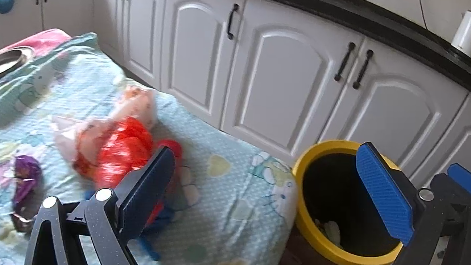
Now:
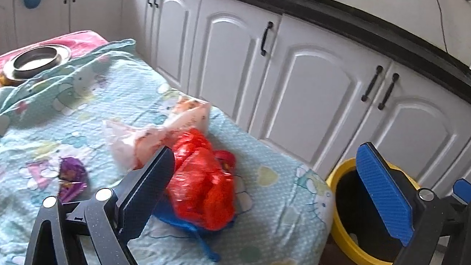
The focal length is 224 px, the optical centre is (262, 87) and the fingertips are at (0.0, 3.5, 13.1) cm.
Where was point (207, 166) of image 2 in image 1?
[130, 156]
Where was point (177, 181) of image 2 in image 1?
[101, 174]
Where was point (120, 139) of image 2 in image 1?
[61, 133]
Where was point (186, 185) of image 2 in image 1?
[107, 178]
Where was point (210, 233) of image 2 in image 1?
[151, 229]
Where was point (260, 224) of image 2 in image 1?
[206, 219]
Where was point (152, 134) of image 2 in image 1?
[95, 126]
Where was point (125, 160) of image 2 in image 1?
[68, 155]
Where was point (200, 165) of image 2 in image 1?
[123, 156]
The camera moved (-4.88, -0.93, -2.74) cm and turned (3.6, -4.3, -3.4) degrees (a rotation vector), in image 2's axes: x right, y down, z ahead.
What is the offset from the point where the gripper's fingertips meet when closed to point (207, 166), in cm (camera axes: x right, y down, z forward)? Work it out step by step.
Match in image 1: (130, 156)
Lens distortion: too large to triangulate
Estimated depth ≈ 18.0 cm
Right of the camera ≈ -4.8 cm
Down from the camera ≈ 6.7 cm
Offset = (right, down, depth) − fingertips = (-4.8, 6.7, 18.0) − (0.0, 3.5, 13.1) = (-4.8, 3.2, 4.9) cm
Would closing now pinch that exact spot? no
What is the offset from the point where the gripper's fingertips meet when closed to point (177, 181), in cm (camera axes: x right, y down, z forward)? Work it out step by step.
Match in image 1: (101, 174)
Lens distortion: too large to triangulate
Estimated depth ≈ 16.3 cm
Right of the camera ≈ -7.1 cm
Down from the camera ≈ 7.7 cm
Offset = (right, down, depth) − fingertips = (-7.1, 7.7, 16.3) − (0.0, 3.5, 13.1) = (-7.1, 4.2, 3.2) cm
Would closing now pinch that exact spot? no
